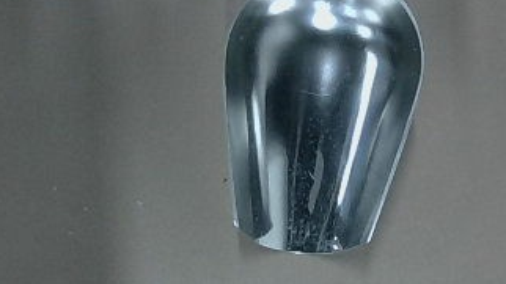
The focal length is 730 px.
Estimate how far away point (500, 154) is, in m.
0.397
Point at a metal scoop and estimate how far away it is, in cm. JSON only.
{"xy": [326, 44], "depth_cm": 35.0}
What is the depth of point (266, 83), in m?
0.352
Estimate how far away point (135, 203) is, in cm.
37.7
